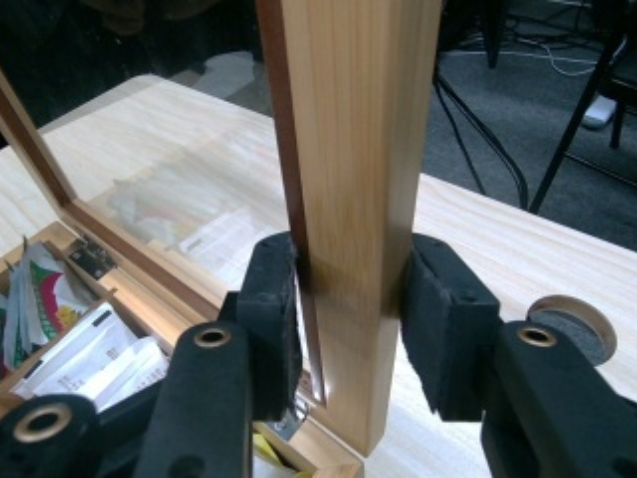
pixel (594, 104) behind the post at (357, 128) (depth):
1357 millimetres
the post at (357, 128) to pixel (347, 403) straight line:
100 millimetres
pixel (550, 210) depth (from camera):
1186 millimetres
pixel (347, 403) distance to camera:
137 millimetres
estimated depth of pixel (86, 353):
211 millimetres
camera proximity pixel (66, 331) vs pixel (426, 353):
Pixel (426, 353)
camera depth of pixel (108, 383):
197 millimetres
